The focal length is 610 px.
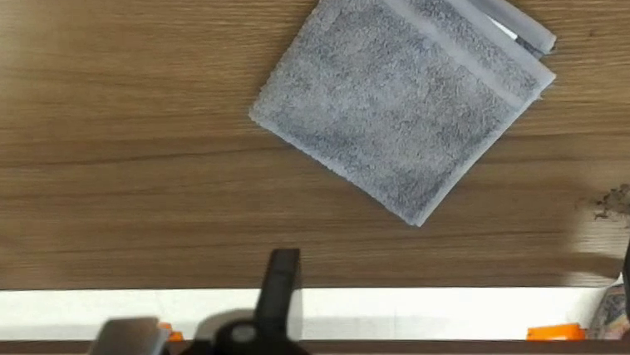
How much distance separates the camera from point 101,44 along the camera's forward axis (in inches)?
19.33

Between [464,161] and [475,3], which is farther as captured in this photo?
[464,161]

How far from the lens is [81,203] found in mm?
576

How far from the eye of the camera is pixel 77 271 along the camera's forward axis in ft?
2.04

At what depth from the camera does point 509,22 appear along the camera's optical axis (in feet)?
1.44

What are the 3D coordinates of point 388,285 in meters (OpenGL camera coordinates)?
(0.073, -0.107, -0.592)

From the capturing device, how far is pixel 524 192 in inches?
20.45

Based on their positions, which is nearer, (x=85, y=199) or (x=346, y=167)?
(x=346, y=167)

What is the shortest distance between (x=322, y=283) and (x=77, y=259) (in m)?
0.24

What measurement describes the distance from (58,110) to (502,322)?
47.37 inches

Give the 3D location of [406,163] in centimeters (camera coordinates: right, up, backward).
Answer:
(7.7, 1.2, -50.2)

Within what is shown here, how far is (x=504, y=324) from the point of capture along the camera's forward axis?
56.66 inches

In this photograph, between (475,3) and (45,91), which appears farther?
(45,91)

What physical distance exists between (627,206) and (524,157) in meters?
0.11

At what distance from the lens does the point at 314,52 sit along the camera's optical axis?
467mm

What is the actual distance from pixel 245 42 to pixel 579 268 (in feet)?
1.20

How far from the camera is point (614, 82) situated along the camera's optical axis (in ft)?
1.50

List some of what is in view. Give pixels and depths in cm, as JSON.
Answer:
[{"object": "grey folded cloth", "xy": [403, 81], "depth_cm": 47.2}, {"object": "brown wood-grain desk", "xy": [84, 153], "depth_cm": 54.7}]
